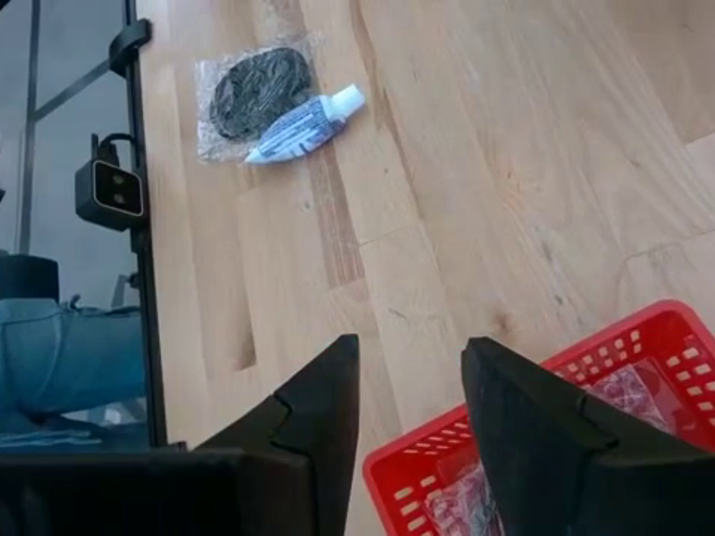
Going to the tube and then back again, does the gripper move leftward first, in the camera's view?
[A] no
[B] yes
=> [B]
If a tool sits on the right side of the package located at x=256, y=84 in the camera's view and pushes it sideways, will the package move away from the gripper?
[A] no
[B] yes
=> [B]
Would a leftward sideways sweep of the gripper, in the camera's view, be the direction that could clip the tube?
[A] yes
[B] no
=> [A]
